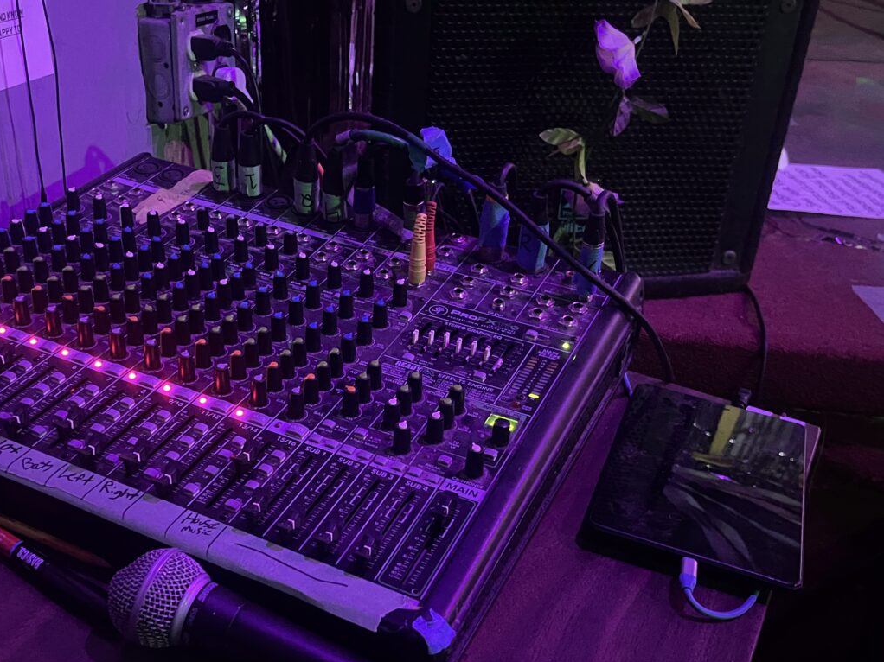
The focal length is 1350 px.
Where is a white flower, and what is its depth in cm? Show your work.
Location: (617, 54)
Opposite edges: (601, 19), (630, 85)
Apparent size = sqrt((630 - 601)**2 + (85 - 19)**2) = 72 px
True size ~ 4.9 cm
Distance from the camera = focal length * true size / apparent size = 1350 * 4.9 / 72 = 91.9 cm
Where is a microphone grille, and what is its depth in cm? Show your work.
Location: (151, 595)
Opposite edges: (125, 637), (180, 551)
Apparent size = sqrt((180 - 125)**2 + (637 - 551)**2) = 102 px
True size ~ 5.0 cm
Distance from the camera = focal length * true size / apparent size = 1350 * 5.0 / 102 = 66.2 cm
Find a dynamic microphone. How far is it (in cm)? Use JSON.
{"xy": [249, 638], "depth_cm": 66.3}
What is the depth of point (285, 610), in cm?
67.7
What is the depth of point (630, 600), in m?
0.74
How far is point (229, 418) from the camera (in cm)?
76.4
